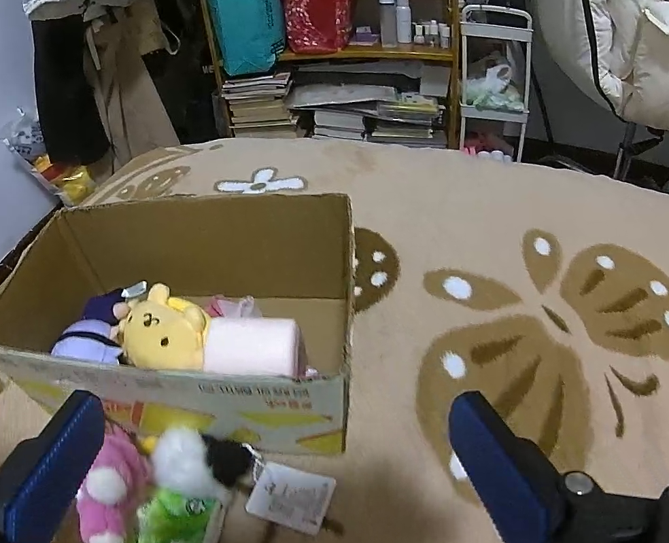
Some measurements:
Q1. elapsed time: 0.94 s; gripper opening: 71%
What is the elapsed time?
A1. 0.94 s

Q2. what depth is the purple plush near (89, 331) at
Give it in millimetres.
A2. Looks like 273 millimetres.

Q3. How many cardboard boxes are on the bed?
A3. One

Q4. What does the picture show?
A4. A gripper over a bed with a beige patterned cover, where an open cardboard box holds some plush toys and more toys lie in front of it, with shelves in the background.

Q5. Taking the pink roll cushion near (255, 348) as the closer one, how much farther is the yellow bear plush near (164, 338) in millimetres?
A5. Depth difference is 58 millimetres.

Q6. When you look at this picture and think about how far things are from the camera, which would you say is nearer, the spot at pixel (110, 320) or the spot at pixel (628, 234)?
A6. Closer: the spot at pixel (110, 320)

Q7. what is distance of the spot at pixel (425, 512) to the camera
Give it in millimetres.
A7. Somewhere near 232 millimetres.

